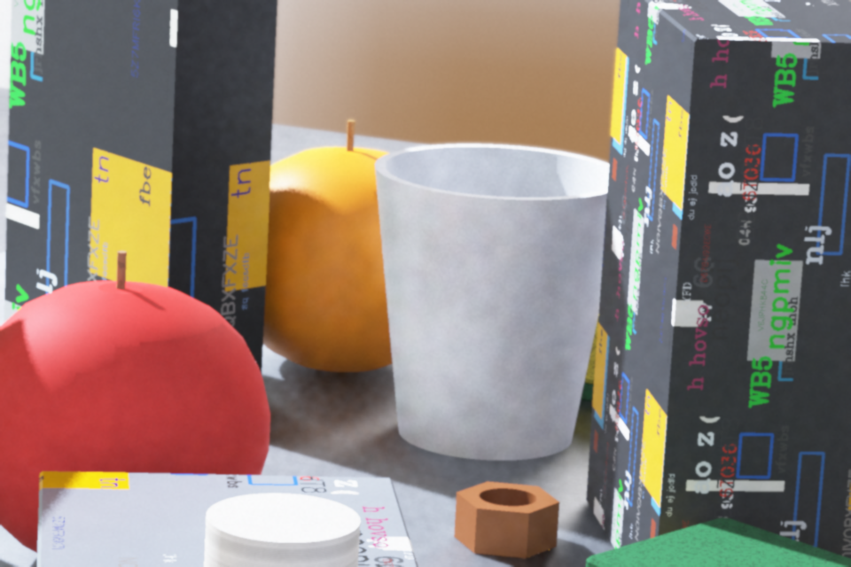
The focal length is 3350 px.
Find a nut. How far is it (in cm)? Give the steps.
Position in the image: (506, 519)
Edge pixels: (456, 515), (558, 524)
Apparent size = √((558 − 456)² + (524 − 515)²) = 102 px
Physical size ≈ 2.9 cm
Distance from the camera = focal length × physical size / apparent size = 3350 × 2.9 / 102 = 95.2 cm
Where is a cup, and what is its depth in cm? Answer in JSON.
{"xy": [490, 293], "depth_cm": 101.2}
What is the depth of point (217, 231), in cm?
105.9
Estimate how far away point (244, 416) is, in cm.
89.4
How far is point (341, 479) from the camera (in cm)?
86.4
